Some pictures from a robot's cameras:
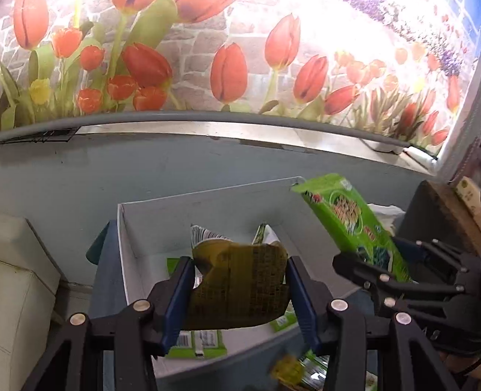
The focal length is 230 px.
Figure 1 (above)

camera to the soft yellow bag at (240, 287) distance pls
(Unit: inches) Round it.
4 in

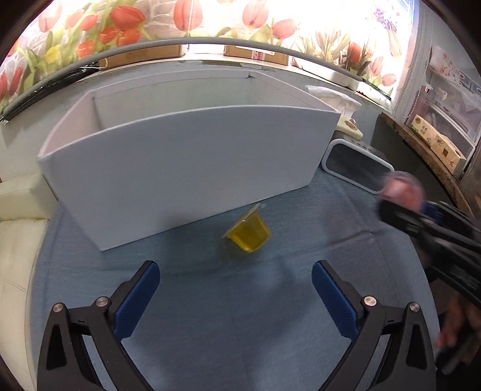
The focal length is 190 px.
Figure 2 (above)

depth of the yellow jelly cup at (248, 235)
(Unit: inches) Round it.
6 in

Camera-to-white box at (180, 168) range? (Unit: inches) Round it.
5 in

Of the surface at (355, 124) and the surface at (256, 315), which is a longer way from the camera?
the surface at (355, 124)

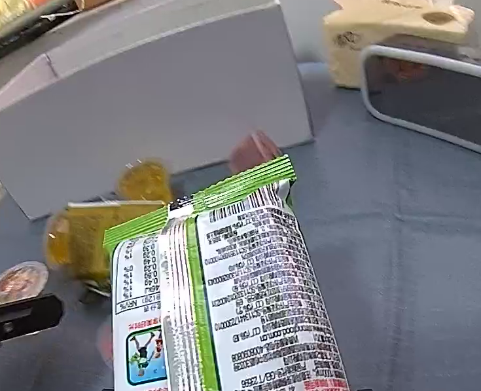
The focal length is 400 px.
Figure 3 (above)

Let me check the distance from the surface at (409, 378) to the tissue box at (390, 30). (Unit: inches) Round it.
11 in

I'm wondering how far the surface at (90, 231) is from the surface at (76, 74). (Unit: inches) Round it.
5 in

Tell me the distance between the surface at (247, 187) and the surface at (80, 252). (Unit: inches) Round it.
6 in

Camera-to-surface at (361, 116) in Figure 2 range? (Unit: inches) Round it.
18 in

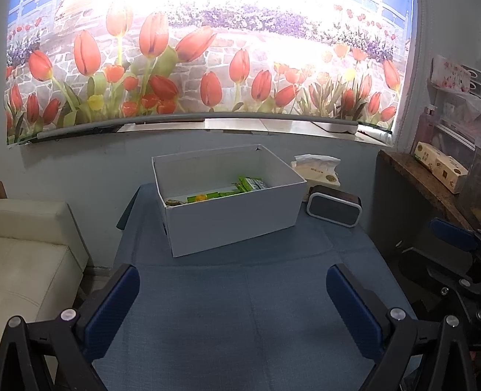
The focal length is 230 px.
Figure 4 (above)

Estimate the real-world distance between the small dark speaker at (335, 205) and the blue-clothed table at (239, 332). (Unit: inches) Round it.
14 in

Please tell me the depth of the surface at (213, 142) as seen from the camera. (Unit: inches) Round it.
27 in

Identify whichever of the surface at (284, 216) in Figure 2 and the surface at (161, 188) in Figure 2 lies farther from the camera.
the surface at (284, 216) in Figure 2

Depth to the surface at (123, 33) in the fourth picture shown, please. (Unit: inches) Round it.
16 in

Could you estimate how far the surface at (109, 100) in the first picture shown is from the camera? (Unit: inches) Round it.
12 in

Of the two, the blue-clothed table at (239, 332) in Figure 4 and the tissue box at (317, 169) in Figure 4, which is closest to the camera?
the blue-clothed table

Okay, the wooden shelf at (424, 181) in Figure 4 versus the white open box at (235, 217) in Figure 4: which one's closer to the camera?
the white open box

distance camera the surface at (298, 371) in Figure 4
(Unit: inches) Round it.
10 in

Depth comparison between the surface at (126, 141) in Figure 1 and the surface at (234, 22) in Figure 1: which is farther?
the surface at (126, 141) in Figure 1

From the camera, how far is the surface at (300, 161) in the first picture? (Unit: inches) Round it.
18 in

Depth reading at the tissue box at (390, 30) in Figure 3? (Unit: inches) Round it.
13 in

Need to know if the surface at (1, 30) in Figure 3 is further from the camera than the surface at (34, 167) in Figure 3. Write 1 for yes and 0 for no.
1

